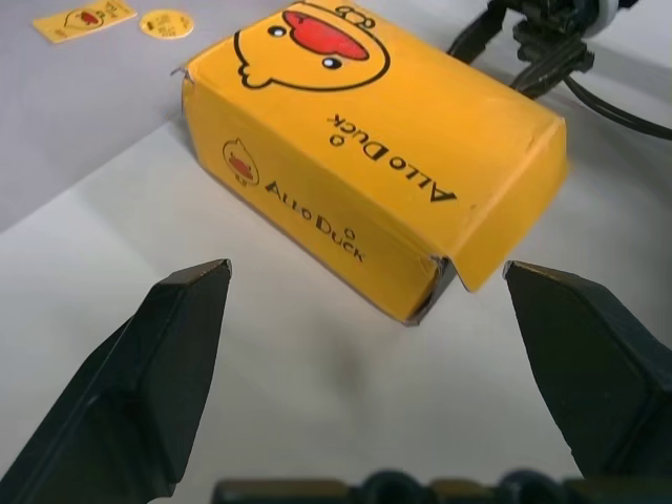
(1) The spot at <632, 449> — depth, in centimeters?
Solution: Depth: 6.0 cm.
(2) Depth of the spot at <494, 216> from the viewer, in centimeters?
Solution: I'd estimate 19.5 cm.
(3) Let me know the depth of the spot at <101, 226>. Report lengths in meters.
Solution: Around 0.240 m.
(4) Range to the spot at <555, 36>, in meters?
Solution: The camera is 0.268 m from the spot at <555, 36>.
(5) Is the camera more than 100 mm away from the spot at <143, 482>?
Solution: No.
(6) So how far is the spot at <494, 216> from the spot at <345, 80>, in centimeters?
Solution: roughly 11.0 cm
